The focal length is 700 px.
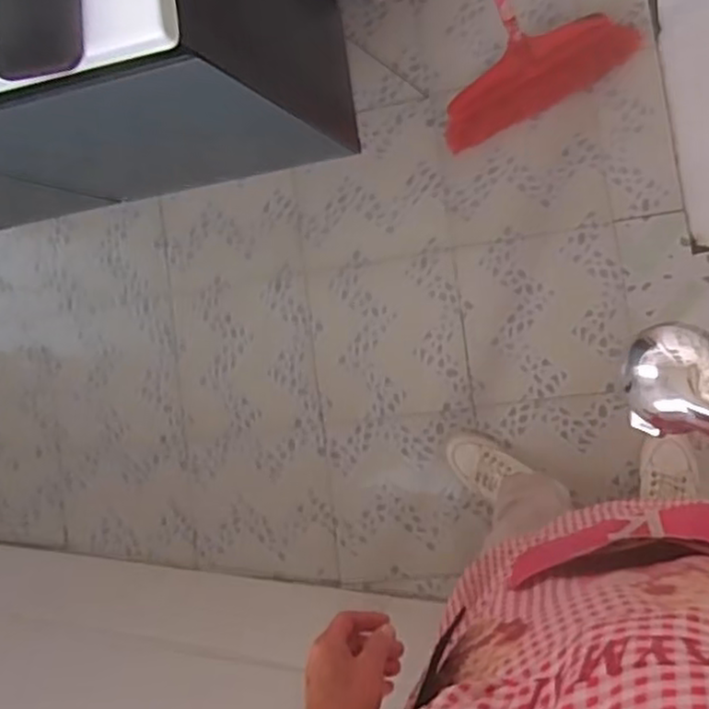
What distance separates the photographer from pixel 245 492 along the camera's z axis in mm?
1482

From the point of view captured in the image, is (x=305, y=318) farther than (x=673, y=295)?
Yes

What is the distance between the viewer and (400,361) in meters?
1.351

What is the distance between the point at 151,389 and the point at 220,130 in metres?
0.561

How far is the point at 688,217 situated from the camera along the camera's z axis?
46.37 inches

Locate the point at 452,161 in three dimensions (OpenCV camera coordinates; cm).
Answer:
(18.7, -36.9, 129.5)

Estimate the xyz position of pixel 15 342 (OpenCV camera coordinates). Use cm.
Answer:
(-75.6, -3.5, 166.0)

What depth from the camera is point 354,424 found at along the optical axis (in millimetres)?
1388

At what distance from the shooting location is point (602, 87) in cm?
118.1

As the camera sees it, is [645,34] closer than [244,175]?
Yes

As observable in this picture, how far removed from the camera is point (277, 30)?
0.855 m

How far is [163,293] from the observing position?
59.37 inches

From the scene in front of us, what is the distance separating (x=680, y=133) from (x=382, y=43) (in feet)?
1.953

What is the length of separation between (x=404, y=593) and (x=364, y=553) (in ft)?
0.346

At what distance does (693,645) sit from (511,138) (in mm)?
1132

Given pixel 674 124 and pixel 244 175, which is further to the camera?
pixel 244 175

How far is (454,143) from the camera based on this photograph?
4.017 feet

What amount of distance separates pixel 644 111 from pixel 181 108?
85.2cm

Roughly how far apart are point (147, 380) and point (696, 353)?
4.117 feet

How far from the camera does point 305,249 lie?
1402 millimetres

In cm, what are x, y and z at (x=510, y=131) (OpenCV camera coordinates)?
(29.0, -41.5, 124.4)
